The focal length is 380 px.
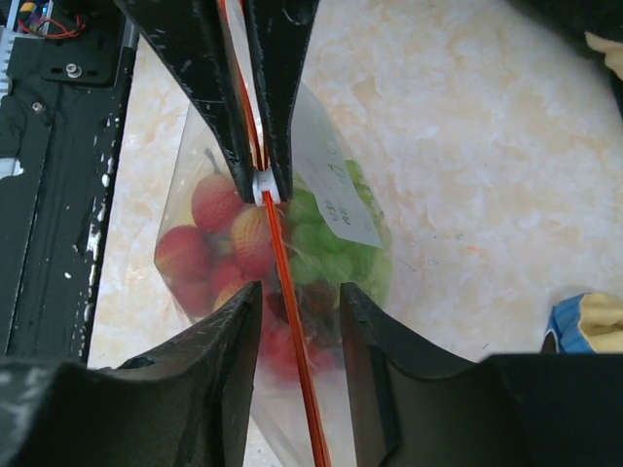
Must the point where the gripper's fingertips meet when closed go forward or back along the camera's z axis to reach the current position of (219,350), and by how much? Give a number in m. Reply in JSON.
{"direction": "back", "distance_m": 0.064}

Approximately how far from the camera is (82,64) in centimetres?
37.7

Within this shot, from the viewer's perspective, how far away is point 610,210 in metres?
0.39

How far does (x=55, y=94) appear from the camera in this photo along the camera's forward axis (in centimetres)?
37.4

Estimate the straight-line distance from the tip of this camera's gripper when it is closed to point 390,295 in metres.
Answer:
0.23

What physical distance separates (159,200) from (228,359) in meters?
0.31

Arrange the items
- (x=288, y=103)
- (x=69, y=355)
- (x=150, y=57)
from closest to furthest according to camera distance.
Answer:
(x=288, y=103), (x=69, y=355), (x=150, y=57)

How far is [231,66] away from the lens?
106mm

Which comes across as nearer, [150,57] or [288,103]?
[288,103]

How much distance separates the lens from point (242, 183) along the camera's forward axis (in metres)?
0.14

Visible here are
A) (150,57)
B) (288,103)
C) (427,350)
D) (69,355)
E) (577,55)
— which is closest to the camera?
(427,350)

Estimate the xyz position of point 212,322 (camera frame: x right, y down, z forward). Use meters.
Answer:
(-0.026, 0.023, 0.101)

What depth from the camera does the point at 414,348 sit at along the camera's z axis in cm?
8.4

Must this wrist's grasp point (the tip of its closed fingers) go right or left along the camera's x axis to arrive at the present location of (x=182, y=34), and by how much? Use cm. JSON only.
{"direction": "left", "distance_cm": 2.6}

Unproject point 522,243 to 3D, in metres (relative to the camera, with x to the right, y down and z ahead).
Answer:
(0.208, 0.007, 0.374)

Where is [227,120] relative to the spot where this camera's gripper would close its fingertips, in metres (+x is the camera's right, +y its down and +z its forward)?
(-0.021, -0.055, -0.036)

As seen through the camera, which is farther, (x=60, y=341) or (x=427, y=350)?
(x=60, y=341)

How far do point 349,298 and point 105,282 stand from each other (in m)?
0.30

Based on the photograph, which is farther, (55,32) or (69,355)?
(55,32)

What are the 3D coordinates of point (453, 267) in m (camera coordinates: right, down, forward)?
(0.136, 0.029, 0.366)

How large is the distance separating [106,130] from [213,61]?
336 millimetres

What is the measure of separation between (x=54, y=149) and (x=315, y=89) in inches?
10.38

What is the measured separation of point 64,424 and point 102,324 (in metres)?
0.35

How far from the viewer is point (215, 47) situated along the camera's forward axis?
3.70 inches

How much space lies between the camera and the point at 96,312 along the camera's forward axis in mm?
341

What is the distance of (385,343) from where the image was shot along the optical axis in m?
0.09

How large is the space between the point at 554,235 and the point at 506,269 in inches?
2.47
